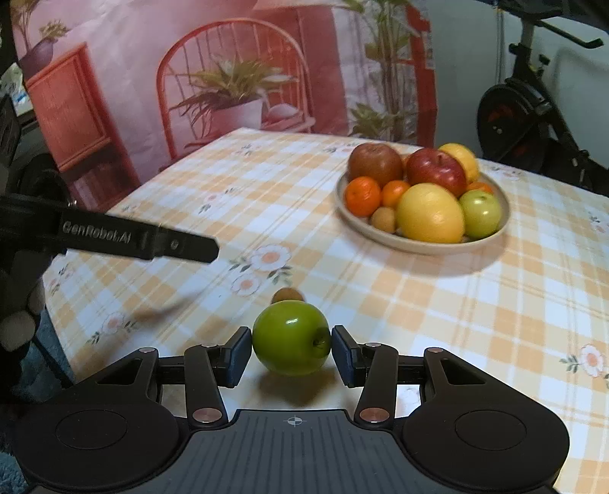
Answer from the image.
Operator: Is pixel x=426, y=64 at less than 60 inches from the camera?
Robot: Yes
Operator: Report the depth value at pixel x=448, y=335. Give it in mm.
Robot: 177 millimetres
